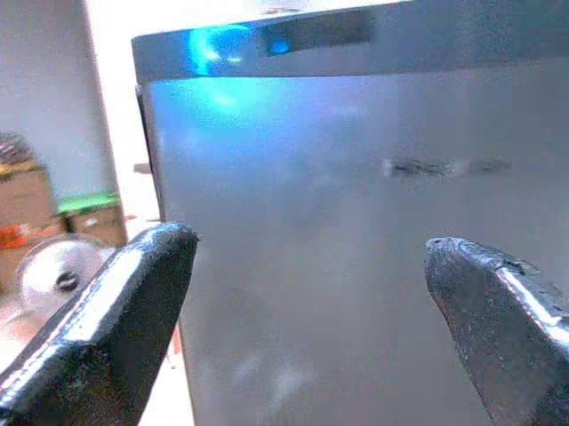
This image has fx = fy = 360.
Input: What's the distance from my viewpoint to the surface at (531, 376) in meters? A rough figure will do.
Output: About 0.06 m from the camera.
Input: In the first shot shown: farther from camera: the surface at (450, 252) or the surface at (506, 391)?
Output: The surface at (450, 252) is the farther one.
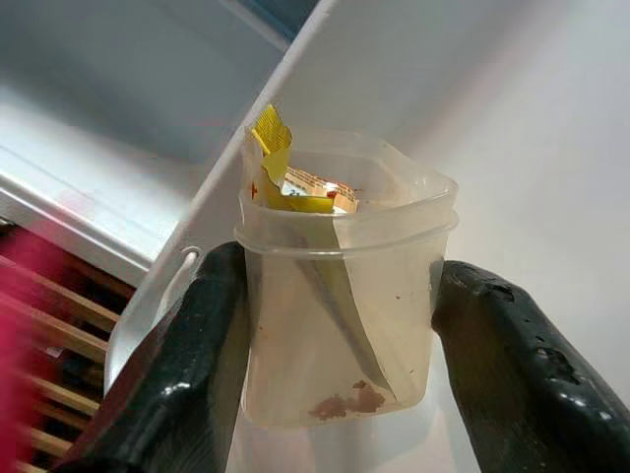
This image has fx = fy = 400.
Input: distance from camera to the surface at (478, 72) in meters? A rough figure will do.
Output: The camera is 0.14 m from the surface at (478, 72).
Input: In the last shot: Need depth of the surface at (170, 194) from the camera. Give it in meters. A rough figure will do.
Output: Roughly 0.39 m from the viewpoint.
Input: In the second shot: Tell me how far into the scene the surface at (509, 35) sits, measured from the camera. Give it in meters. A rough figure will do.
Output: Looks like 0.13 m.
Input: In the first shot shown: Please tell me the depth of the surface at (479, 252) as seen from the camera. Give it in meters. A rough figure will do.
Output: Approximately 0.08 m.
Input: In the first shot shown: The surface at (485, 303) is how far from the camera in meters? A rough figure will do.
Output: That's 0.07 m.
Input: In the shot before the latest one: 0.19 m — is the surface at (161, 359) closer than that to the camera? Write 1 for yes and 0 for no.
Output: 1
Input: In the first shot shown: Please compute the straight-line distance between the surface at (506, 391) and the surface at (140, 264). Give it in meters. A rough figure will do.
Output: About 0.08 m apart.
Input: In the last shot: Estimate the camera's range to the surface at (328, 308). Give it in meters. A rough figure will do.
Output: Roughly 0.09 m.
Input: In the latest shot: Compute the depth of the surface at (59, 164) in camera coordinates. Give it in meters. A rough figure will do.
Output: It's about 0.33 m away.
